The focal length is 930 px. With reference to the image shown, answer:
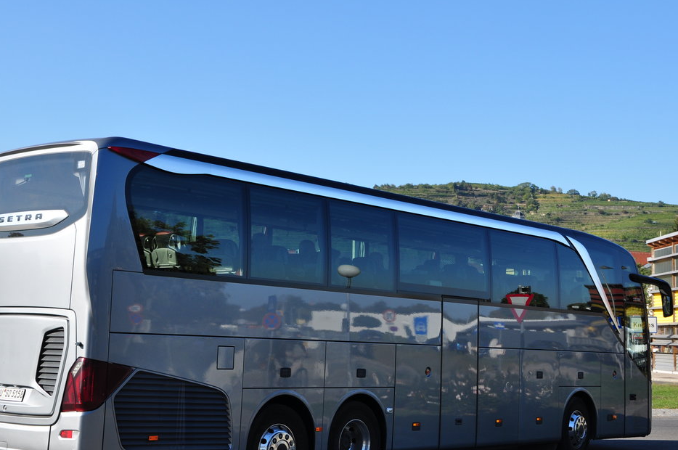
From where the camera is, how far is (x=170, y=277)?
9.26 meters

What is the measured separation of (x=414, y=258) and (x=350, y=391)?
83.8 inches

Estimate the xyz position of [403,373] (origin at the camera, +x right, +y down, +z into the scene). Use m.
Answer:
(0.85, 1.96, 12.23)

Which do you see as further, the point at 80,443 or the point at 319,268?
the point at 319,268

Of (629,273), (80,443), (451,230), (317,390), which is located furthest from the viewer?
(629,273)

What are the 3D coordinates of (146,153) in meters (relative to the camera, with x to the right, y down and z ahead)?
(-1.92, -0.71, 9.26)

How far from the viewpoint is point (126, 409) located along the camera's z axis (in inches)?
345

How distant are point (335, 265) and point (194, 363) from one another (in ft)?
8.01

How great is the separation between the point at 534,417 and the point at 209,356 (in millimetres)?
7087

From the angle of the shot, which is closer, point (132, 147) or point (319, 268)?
point (132, 147)

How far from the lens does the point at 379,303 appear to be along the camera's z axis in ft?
38.9

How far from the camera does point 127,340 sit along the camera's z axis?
29.0 feet

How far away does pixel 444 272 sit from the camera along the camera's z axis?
42.8 feet

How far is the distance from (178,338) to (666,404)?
87.3 feet

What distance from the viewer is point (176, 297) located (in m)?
9.30

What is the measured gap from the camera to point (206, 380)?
9517mm

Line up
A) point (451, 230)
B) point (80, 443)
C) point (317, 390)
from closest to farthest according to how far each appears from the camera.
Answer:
point (80, 443) → point (317, 390) → point (451, 230)

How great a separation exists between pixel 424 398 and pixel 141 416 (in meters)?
4.81

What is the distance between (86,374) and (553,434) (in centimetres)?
916

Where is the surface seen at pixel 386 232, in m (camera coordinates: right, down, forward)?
(0.62, 0.10, 12.05)

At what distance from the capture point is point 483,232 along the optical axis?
13.9 metres

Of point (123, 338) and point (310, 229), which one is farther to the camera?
point (310, 229)

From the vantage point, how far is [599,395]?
16.5 metres
